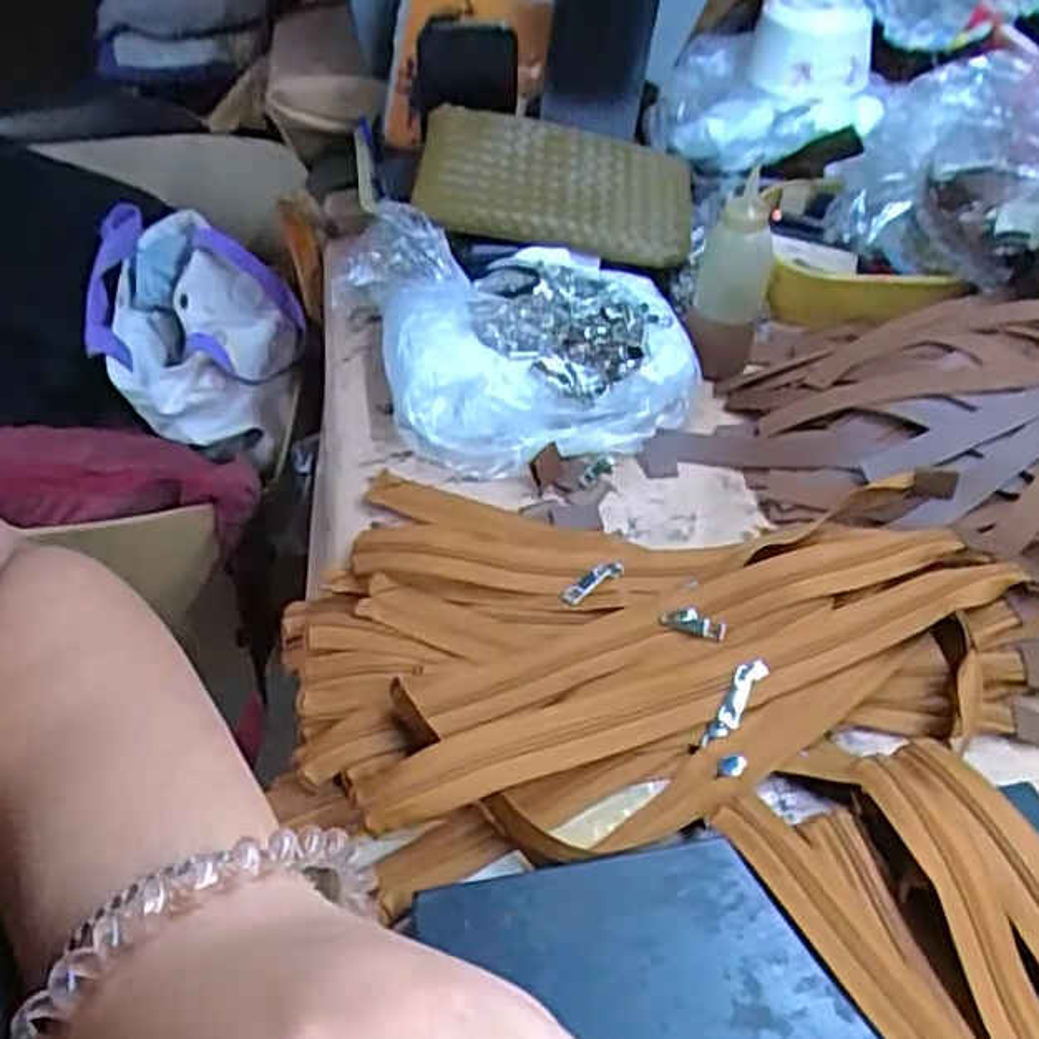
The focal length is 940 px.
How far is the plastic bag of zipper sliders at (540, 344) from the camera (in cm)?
64.2
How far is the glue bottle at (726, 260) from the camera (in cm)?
64.8
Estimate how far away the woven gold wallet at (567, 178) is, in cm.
70.5
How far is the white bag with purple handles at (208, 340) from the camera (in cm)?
84.8
